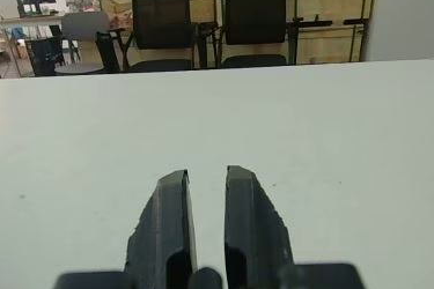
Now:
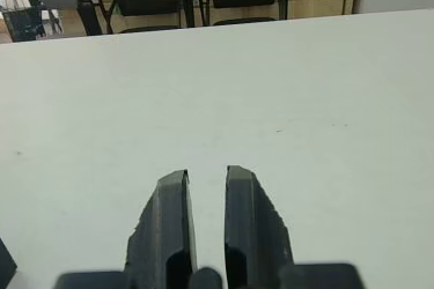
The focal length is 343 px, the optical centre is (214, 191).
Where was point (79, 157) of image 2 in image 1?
[82, 203]
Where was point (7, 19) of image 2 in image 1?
[29, 47]
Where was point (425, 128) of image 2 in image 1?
[424, 188]
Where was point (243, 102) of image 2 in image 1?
[246, 150]
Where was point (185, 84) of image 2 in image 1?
[191, 129]
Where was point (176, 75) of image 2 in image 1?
[183, 118]
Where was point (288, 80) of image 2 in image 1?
[292, 128]
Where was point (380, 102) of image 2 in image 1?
[380, 156]
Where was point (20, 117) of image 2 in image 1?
[29, 156]
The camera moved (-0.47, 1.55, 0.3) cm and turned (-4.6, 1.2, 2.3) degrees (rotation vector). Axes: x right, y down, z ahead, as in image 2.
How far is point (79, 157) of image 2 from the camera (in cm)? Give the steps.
In image 1: (82, 203)
Lens distortion: small
Corrected for the turn = (82, 203) rotated by (4.6, -1.2, -2.3) degrees = (74, 181)
Disparity in y = 181 − 157 = 24 px
Pixels from centre = 181 − 191 = -10 px
Depth = (focal length × move down − pixels from centre × move ahead) ÷ disparity = (343 × 1.55 − (-10) × 0.3) ÷ 24 = (531.65 − (-3)) ÷ 24 = 534.65 ÷ 24 = 22.3 cm
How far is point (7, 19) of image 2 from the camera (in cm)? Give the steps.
In image 1: (29, 47)
Lens distortion: small
Corrected for the turn = (29, 47) rotated by (4.6, -1.2, -2.3) degrees = (6, 20)
Disparity in x = 6 − 7 = -1 px, too small to triangulate
Depth by eye ≈ 349.3 cm
